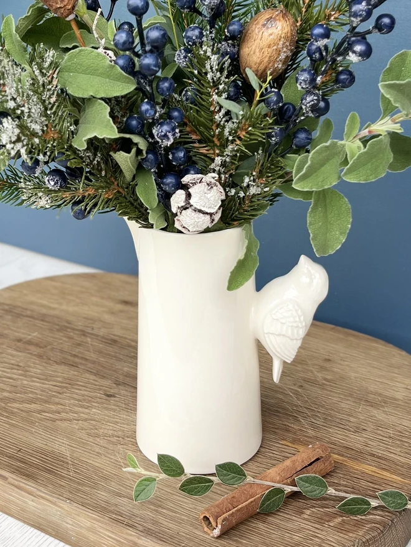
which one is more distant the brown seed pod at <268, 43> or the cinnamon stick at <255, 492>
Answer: The cinnamon stick is the farther one.
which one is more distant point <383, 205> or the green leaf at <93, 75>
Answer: Point <383, 205> is the farther one.
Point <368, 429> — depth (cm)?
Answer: It's roughly 66.4cm from the lens.
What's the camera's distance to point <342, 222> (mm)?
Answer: About 521mm.
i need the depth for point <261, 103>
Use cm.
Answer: 51.3cm or so.
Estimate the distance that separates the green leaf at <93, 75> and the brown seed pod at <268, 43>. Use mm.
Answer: roughly 90mm
